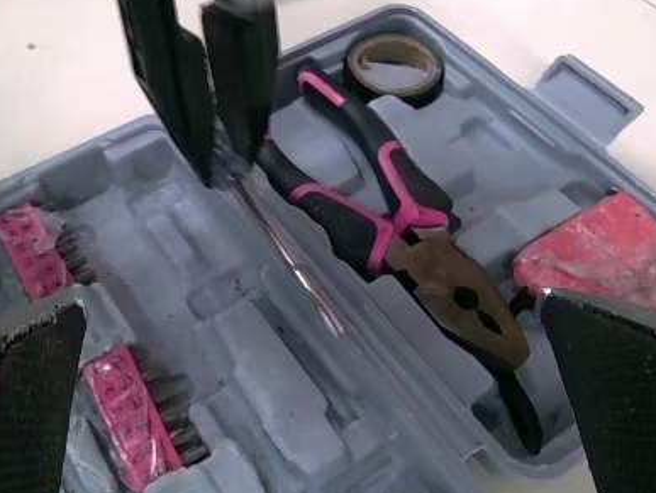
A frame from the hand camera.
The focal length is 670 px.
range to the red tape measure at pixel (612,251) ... 24.0 cm
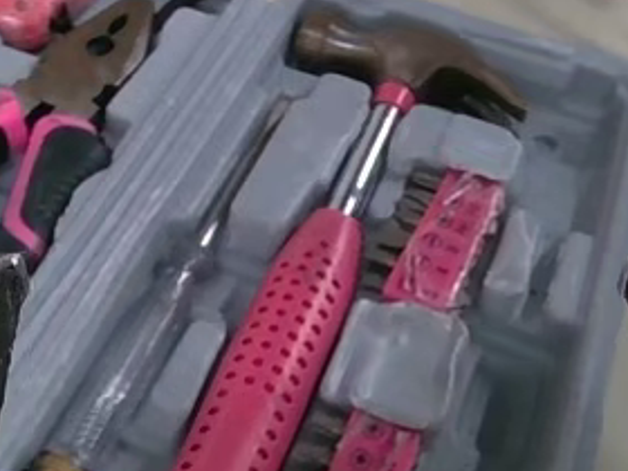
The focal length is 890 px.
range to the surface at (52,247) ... 21.4 cm
